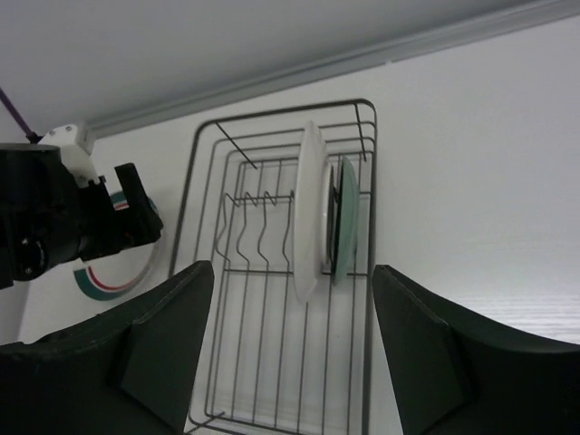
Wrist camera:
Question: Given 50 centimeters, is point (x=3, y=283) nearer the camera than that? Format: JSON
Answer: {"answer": true}

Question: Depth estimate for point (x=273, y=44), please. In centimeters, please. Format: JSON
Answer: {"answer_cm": 59}

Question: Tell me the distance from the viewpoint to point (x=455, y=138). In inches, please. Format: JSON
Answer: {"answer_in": 19}

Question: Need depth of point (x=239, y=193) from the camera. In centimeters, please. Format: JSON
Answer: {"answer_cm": 57}

